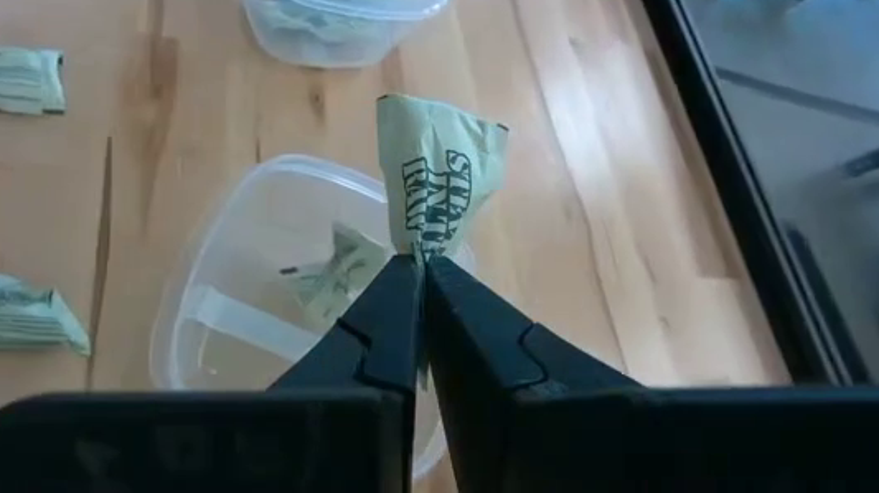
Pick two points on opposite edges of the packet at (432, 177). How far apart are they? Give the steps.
Real span ≈ 2.7 cm
Endpoints: (385, 177), (502, 177)
Span in the image = 502 - 385 = 117 px
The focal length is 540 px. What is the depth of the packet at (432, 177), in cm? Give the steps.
Distance from the camera = focal length * real span / span in the image = 540 * 2.7 / 117 = 12.5 cm
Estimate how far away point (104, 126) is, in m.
0.199
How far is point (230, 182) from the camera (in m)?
0.211
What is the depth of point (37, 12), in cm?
20.5
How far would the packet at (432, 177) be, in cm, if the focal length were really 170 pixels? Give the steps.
Distance from the camera = focal length * real span / span in the image = 170 * 2.7 / 117 = 3.9 cm
